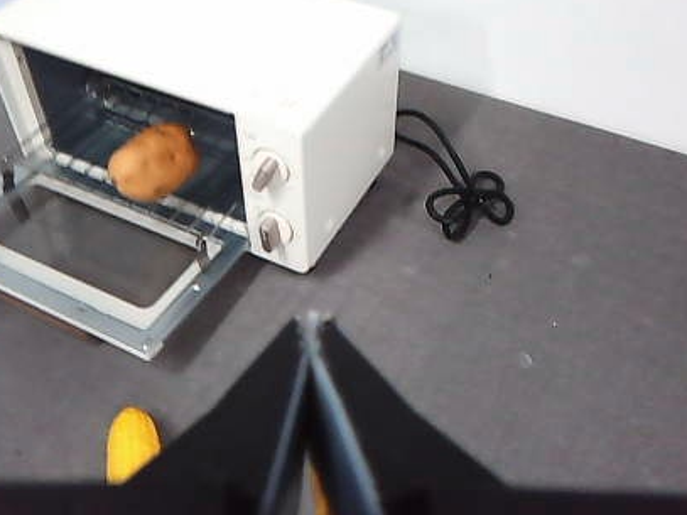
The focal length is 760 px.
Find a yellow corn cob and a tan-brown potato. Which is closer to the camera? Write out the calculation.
Yellow corn cob: pixel (134, 444), depth ≈ 59.5 cm
Tan-brown potato: pixel (152, 159), depth ≈ 69.2 cm
Compare the depths: 59.5 < 69.2
Answer: yellow corn cob
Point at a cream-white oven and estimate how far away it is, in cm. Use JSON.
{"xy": [267, 59], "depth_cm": 67.6}
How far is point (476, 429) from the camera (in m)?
0.638
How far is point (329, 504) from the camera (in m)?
0.105
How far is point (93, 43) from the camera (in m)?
0.695
